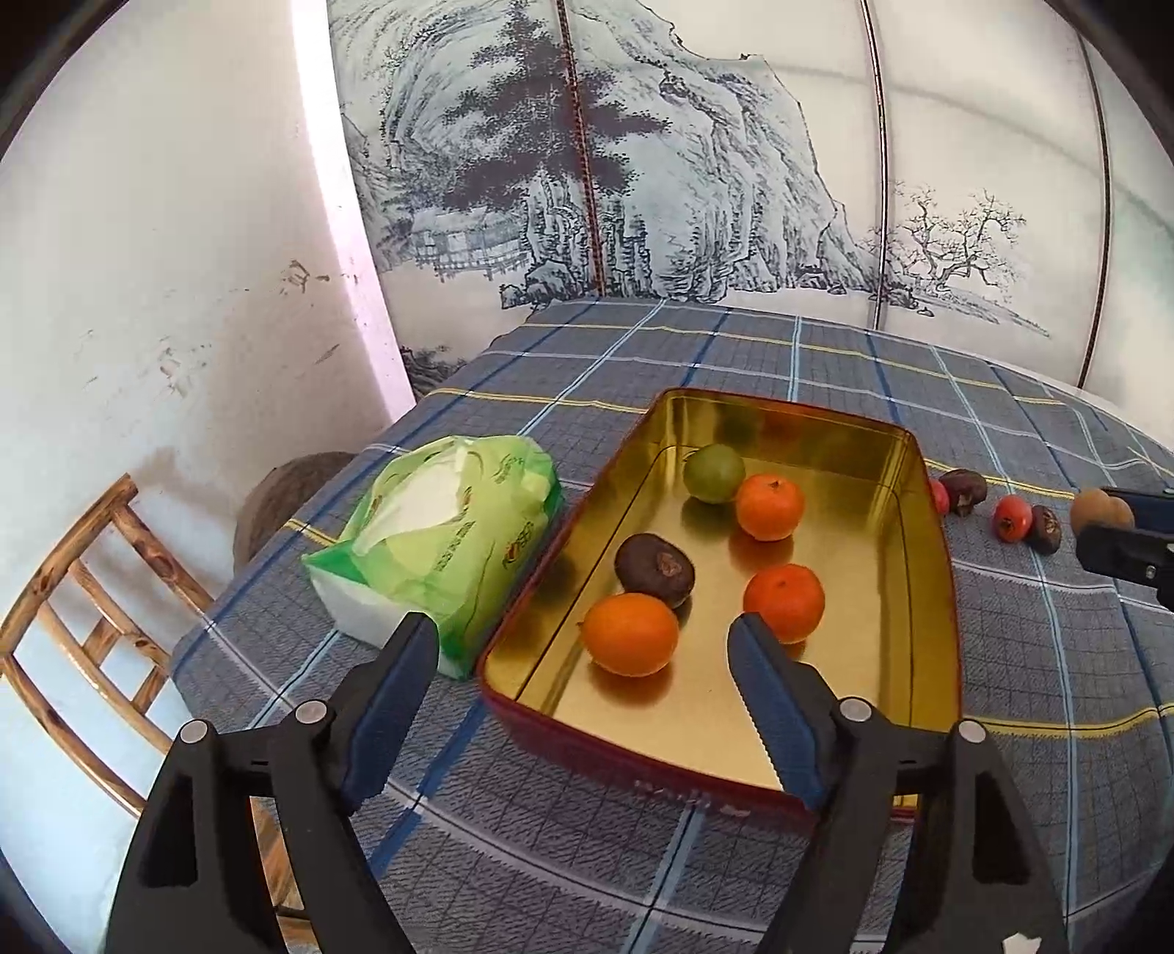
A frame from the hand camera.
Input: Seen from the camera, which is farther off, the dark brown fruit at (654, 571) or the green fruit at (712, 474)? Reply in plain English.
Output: The green fruit is more distant.
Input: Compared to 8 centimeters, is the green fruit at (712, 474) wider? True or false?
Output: false
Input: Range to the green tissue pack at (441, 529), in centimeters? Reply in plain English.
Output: Looks like 19.8 centimeters.
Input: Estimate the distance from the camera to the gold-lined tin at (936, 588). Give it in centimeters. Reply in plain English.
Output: That's 15.8 centimeters.
